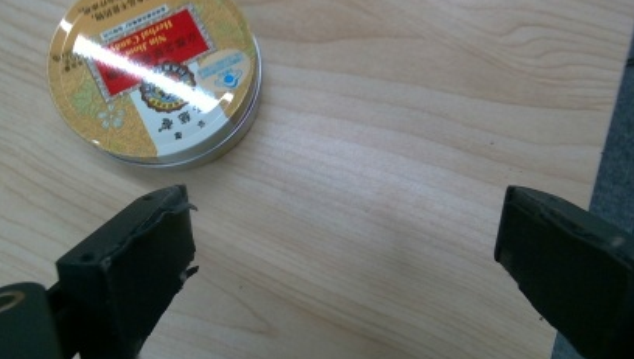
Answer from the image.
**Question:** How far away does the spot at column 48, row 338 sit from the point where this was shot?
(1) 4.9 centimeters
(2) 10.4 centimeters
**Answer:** 1

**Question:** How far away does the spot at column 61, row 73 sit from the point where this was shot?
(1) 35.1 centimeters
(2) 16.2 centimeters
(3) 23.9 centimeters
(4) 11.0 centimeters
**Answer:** 4

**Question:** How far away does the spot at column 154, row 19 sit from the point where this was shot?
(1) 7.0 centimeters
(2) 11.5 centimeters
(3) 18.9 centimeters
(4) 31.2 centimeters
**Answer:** 2

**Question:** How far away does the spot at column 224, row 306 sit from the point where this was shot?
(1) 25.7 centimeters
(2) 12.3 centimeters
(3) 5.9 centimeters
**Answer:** 2

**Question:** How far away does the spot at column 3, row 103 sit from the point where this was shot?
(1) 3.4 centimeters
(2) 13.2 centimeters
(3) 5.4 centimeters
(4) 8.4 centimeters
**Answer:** 2

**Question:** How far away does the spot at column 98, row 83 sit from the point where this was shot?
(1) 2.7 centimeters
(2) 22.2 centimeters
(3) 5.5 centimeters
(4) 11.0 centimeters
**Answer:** 4

